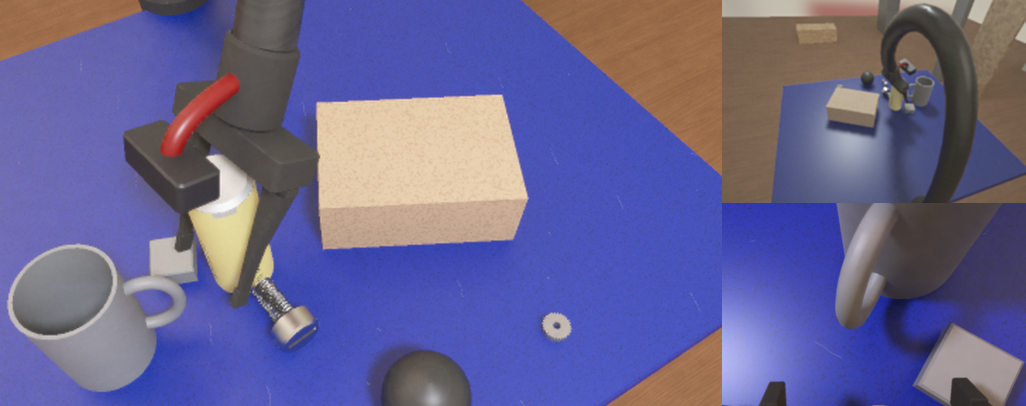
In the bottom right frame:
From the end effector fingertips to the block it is 2.2 inches.
